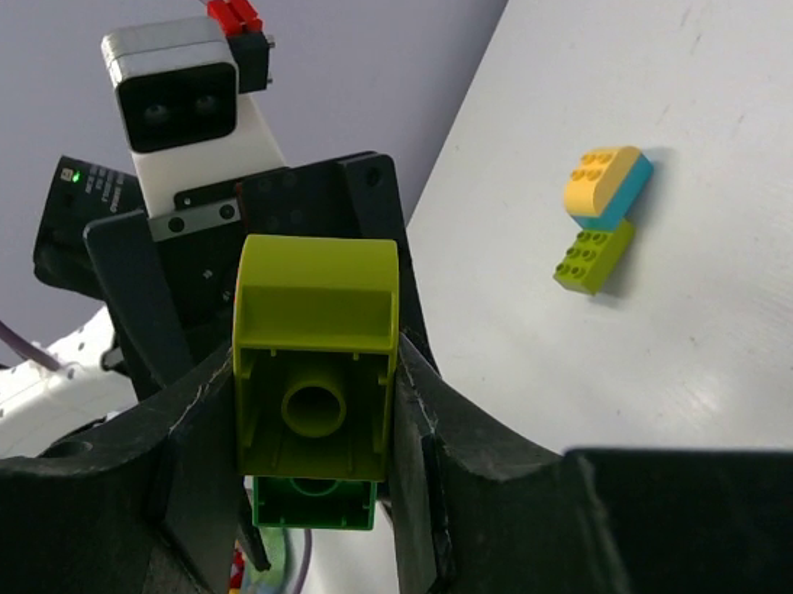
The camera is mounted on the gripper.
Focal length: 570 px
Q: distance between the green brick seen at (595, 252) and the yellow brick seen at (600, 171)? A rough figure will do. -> 6 centimeters
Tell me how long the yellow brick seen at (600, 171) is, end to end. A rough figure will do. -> 6 centimeters
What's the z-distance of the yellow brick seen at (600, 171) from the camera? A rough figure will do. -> 43 centimeters
